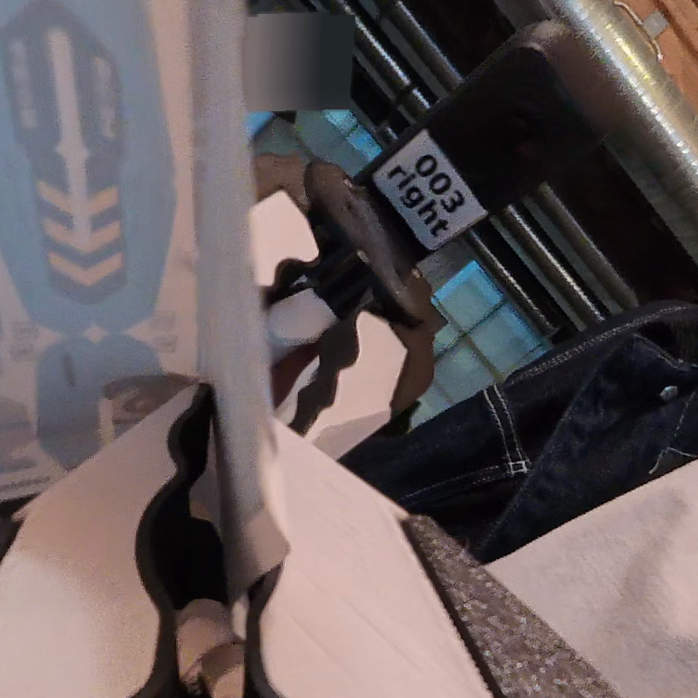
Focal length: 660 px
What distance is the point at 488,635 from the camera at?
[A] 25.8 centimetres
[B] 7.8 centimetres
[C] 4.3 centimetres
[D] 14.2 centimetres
[B] 7.8 centimetres
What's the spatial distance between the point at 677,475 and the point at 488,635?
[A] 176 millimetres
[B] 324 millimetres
[B] 324 millimetres
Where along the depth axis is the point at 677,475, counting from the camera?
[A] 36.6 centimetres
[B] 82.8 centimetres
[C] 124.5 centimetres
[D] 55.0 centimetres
[A] 36.6 centimetres
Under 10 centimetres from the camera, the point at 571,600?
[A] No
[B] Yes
[A] No
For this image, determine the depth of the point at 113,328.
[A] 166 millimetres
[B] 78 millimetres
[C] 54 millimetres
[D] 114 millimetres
[D] 114 millimetres
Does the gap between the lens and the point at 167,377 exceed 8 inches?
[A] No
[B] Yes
[A] No
